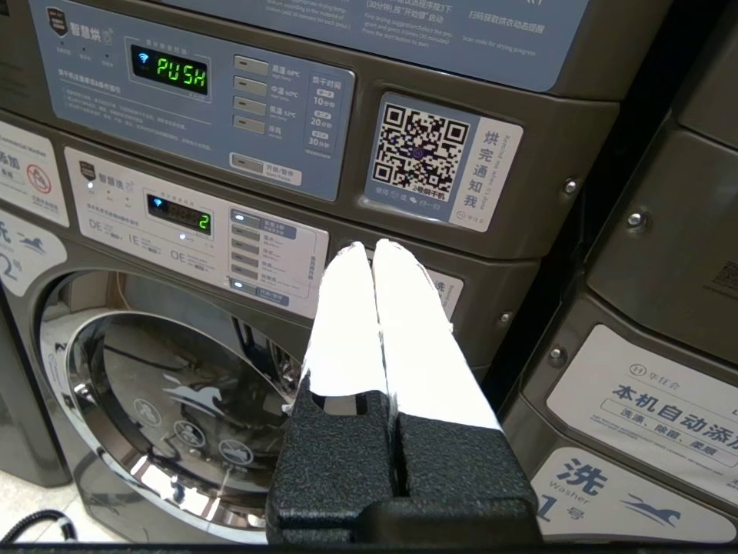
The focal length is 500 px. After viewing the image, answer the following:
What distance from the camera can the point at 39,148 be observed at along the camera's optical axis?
1.560 feet

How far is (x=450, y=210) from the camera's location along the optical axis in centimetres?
39.0

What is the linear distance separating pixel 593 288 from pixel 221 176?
0.314m

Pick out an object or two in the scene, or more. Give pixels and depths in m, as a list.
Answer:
- control panel (197, 224): 0.466 m

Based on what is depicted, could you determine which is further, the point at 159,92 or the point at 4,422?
the point at 4,422

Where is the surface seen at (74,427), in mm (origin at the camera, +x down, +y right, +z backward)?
(254, -499, -805)

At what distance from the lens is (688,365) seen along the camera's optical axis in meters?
0.375

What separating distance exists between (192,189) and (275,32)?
0.166 m

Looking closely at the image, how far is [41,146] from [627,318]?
0.548 m

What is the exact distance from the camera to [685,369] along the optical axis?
37.7 cm

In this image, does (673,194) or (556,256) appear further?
(556,256)

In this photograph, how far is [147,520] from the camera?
3.024 feet

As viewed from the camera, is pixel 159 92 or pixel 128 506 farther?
pixel 128 506

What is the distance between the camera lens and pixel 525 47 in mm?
313

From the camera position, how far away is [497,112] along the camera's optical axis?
13.38 inches

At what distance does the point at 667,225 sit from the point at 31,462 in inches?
48.99

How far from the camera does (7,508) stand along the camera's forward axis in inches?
42.14

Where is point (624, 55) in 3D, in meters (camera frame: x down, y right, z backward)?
(-0.135, 0.154, -0.317)
